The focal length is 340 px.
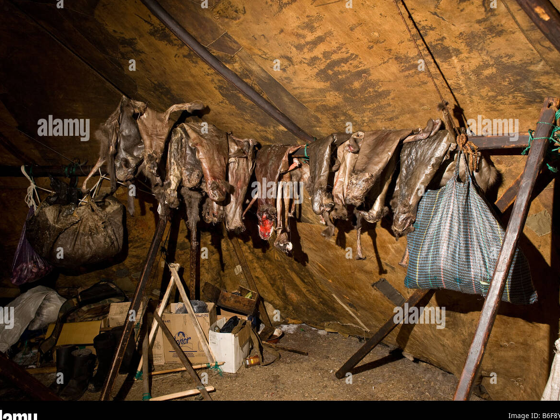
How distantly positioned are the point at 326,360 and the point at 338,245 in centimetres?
161

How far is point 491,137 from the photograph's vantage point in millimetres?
2081

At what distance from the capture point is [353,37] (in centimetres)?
212

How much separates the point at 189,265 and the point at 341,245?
102 inches

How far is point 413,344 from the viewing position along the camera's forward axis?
3.96 m

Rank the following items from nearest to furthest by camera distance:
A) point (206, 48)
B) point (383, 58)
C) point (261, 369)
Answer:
point (383, 58)
point (206, 48)
point (261, 369)

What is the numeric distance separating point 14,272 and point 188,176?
3.17 m

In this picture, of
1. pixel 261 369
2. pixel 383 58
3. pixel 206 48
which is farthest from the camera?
pixel 261 369

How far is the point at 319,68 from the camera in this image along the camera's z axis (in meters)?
2.39

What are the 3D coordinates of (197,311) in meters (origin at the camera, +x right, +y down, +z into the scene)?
(-1.03, 1.27, 4.21)

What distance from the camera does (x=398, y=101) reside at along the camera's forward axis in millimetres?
2313

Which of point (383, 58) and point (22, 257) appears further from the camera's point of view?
point (22, 257)

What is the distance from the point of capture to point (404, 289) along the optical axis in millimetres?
3304

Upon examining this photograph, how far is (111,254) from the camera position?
4.24 metres

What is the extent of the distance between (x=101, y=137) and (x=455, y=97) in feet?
8.99

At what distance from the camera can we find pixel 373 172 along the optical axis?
7.45ft

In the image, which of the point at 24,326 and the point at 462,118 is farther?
the point at 24,326

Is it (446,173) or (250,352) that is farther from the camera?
(250,352)

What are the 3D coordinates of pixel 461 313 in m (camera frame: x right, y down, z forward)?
(1.62, 0.93, 3.05)

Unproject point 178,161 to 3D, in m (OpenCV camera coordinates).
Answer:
(-0.87, -0.42, 2.92)

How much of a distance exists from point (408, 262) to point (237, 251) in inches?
99.6

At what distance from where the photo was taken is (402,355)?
13.8 feet
